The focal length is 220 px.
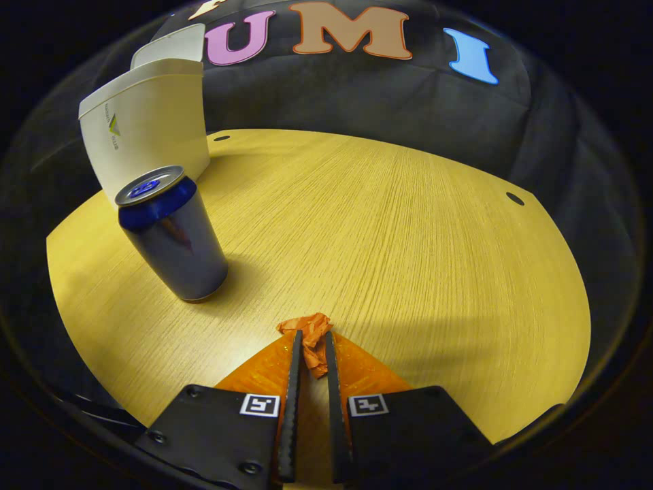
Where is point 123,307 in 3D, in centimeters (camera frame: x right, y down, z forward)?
(-21.0, 6.7, 15.0)

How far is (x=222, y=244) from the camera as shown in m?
0.222

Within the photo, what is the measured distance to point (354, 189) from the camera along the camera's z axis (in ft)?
1.056

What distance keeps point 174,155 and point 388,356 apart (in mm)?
384

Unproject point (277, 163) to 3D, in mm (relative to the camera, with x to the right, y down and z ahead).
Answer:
(-87, -175, 390)

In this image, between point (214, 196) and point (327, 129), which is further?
point (327, 129)

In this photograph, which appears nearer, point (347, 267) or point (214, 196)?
point (347, 267)

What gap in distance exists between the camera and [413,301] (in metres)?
0.180

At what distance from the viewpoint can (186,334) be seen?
0.467 ft

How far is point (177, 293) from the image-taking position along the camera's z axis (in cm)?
15.6

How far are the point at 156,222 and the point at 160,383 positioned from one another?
14.1 centimetres

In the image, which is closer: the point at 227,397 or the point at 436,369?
the point at 227,397

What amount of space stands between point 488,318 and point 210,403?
9.11 inches

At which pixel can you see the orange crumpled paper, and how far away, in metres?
(311,330), 0.139 metres

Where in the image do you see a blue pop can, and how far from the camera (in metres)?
[172,235], 0.116 metres

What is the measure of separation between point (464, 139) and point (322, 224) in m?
0.625

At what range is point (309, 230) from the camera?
0.244m

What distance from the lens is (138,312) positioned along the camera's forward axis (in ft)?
0.491

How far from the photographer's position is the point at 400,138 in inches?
23.97

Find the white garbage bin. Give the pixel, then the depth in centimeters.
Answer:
(147,130), 18.0 centimeters

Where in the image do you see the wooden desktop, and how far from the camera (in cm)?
(396,224), 26.3 cm
